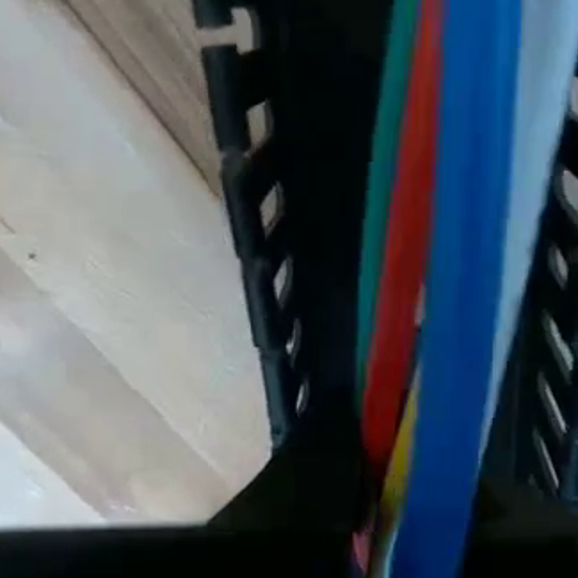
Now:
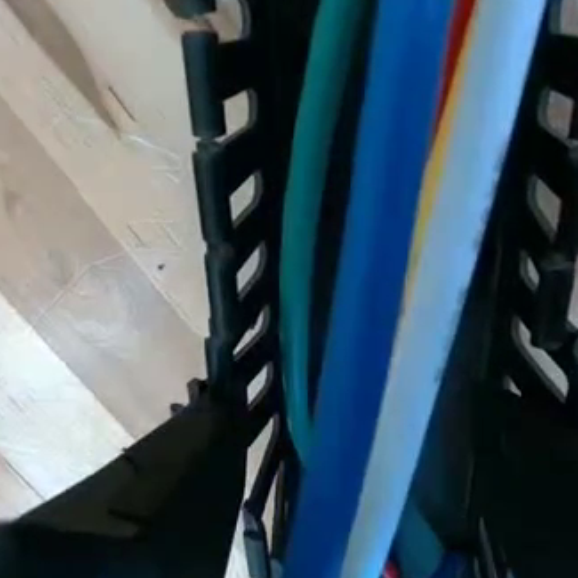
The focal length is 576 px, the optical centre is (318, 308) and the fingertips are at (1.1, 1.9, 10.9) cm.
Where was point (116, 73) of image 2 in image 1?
out of view
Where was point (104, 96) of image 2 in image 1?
out of view
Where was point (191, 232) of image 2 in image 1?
[71, 217]
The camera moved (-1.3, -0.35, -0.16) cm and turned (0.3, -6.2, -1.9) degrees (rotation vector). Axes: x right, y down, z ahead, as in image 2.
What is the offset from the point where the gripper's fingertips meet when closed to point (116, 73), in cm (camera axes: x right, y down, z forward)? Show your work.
In image 1: out of view, so can't triangulate
Estimated depth ≈ 12.4 cm
Right of the camera = (x - centre x) * depth / focal length = (116 - 318) * 12.4 / 576 = -4.3 cm
Down from the camera = (y - centre y) * depth / focal length = (73 - 308) * 12.4 / 576 = -5.1 cm
From the fingertips = (right, down, depth) - fingertips = (-4.3, -5.1, 12.4) - (1.1, 1.9, 10.9) = (-5.4, -7.0, 1.5) cm
Between the fingers? no
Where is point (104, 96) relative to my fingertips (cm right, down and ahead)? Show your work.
In image 1: out of view, so can't triangulate
Estimated depth ≈ 12.7 cm
Right of the camera = (x - centre x) * depth / focal length = (104 - 318) * 12.7 / 576 = -4.7 cm
Down from the camera = (y - centre y) * depth / focal length = (96 - 308) * 12.7 / 576 = -4.7 cm
From the fingertips = (right, down, depth) - fingertips = (-4.7, -4.7, 12.7) - (1.1, 1.9, 10.9) = (-5.8, -6.6, 1.8) cm
Between the fingers? no
